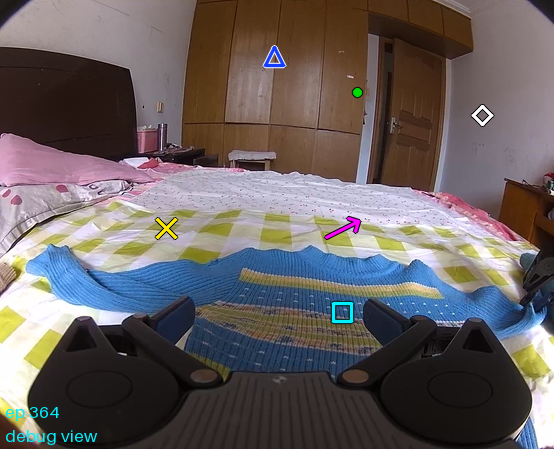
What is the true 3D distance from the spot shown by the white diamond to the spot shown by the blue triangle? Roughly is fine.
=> Roughly 214 centimetres
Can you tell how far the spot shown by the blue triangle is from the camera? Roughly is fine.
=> Roughly 189 centimetres
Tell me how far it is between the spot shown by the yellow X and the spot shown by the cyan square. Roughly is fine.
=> Roughly 36 centimetres
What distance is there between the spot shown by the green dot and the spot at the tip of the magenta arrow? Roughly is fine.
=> Roughly 194 centimetres
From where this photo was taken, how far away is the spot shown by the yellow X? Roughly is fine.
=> Roughly 47 centimetres
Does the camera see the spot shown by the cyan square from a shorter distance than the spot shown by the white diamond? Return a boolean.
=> True
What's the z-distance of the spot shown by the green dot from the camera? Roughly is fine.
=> Roughly 199 centimetres
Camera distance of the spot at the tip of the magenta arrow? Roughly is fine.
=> Roughly 63 centimetres
